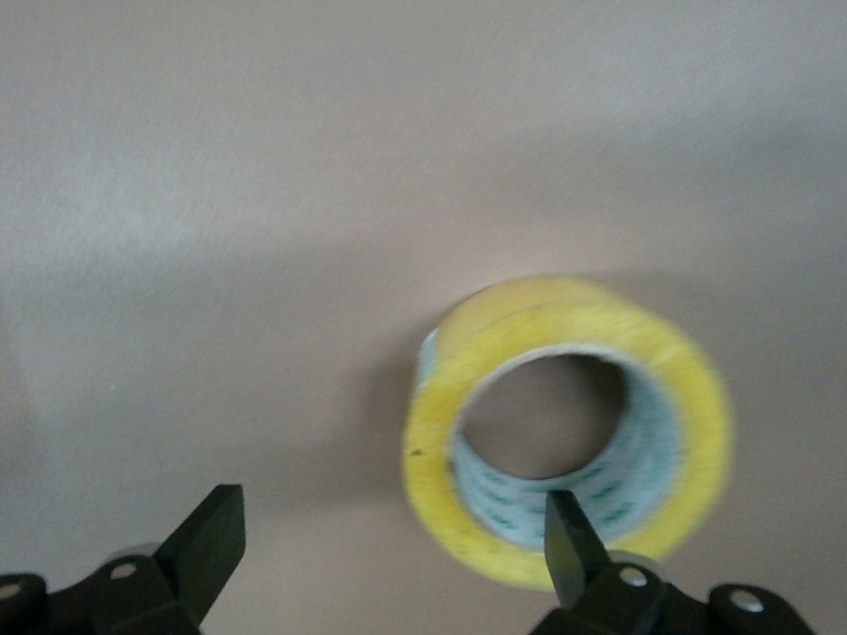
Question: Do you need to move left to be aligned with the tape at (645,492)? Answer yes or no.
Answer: No.

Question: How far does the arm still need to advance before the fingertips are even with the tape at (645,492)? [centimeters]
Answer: 2.7

